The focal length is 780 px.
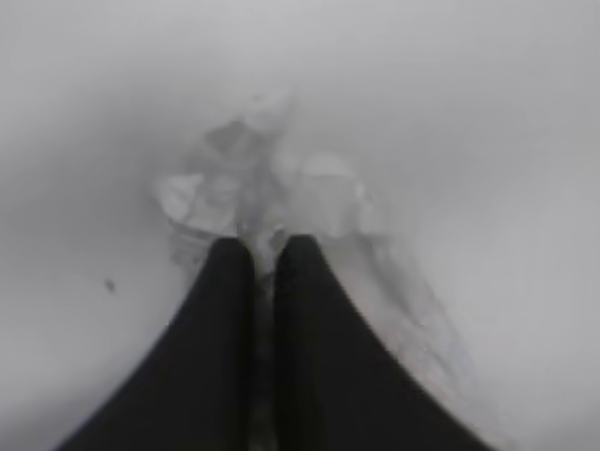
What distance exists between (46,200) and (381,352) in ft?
0.268

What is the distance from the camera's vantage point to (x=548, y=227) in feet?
0.487

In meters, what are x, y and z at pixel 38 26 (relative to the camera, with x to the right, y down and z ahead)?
(-0.047, -0.036, 0.136)

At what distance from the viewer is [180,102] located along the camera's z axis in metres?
0.141

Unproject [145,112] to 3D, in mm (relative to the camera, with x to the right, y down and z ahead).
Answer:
(-28, -21, 141)

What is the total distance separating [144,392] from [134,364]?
76 millimetres

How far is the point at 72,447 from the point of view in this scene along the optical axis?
0.072 meters

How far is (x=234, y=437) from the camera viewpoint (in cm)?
7.4

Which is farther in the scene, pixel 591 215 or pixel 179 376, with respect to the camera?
pixel 591 215

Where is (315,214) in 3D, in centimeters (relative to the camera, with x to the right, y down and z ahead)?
(0.3, -0.2, 14.3)

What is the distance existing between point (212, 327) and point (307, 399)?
18 millimetres

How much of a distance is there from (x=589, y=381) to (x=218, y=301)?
8.9 centimetres

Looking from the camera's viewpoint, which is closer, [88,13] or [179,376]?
[179,376]

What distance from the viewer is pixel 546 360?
0.508 ft

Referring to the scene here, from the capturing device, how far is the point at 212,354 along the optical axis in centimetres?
8.8

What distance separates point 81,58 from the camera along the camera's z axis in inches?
5.44

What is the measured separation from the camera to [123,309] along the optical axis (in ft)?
0.495

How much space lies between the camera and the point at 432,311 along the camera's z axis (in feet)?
0.497

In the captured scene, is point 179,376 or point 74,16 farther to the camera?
point 74,16

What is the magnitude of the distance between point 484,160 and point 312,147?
3.2cm

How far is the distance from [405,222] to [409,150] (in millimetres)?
14
